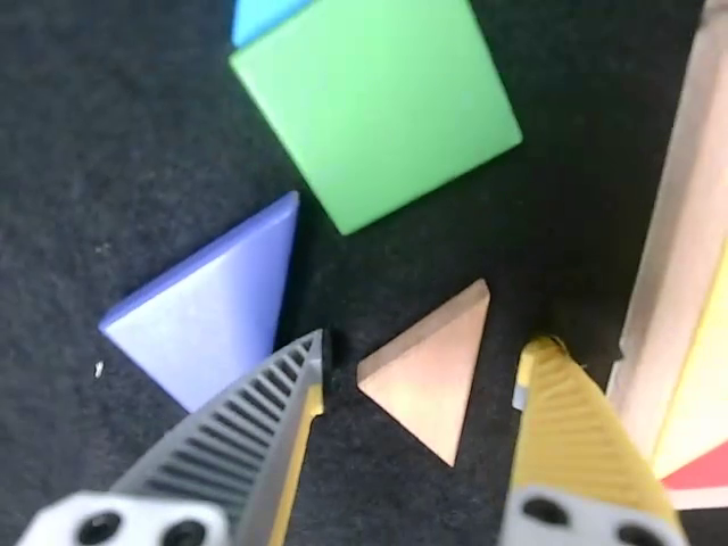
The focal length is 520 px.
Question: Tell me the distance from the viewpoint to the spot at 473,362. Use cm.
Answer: 11.2 centimeters

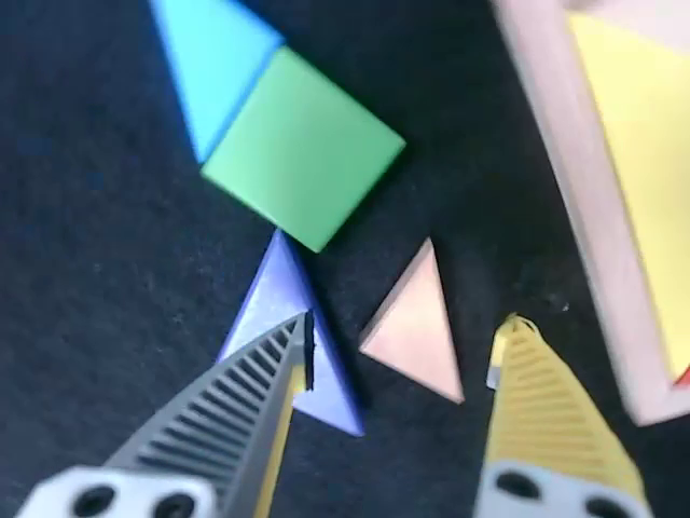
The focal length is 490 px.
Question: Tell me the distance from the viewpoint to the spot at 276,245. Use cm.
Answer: 12.9 centimeters

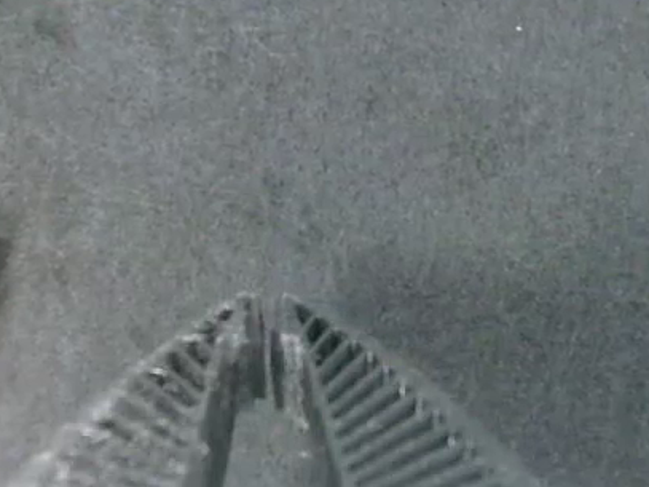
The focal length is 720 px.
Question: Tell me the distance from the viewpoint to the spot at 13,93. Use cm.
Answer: 15.6 centimeters

